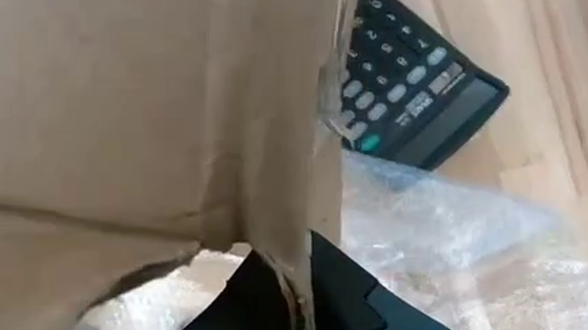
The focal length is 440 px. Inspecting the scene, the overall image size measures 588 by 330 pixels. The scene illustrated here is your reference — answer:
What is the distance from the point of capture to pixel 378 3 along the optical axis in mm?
388

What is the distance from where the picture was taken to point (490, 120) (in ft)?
1.276

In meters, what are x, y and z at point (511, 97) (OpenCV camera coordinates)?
(0.183, -0.057, 0.388)

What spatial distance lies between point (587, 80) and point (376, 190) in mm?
194

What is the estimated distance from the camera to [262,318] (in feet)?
0.200

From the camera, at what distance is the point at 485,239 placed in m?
0.387

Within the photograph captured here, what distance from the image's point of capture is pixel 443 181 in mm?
390

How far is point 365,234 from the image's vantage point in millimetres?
393

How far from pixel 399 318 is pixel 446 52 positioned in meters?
0.355

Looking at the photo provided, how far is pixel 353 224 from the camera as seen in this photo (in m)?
0.394

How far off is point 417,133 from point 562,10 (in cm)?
16.0

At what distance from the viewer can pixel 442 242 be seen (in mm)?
389

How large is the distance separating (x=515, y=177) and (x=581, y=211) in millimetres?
59

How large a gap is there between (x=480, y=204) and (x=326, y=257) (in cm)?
33.9

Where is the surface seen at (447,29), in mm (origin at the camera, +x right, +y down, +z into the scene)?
(132, -117, 394)

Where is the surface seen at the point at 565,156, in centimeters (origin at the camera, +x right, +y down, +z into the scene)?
(22.5, -0.7, 38.5)

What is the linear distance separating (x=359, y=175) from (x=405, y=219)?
2.16 inches

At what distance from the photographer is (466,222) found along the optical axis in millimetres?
389
